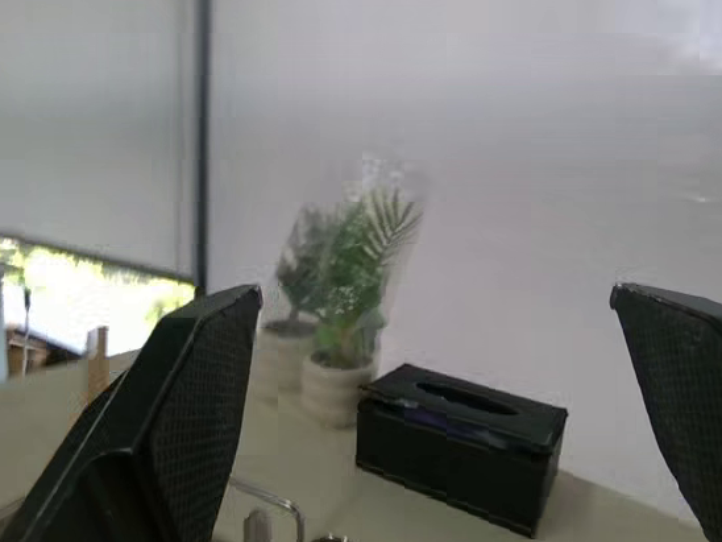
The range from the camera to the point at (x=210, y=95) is 1165 mm.
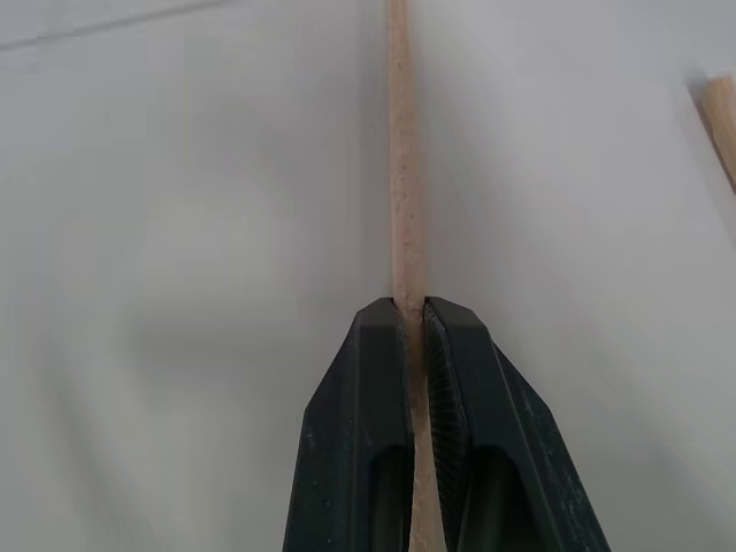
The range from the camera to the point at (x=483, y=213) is 103 mm.
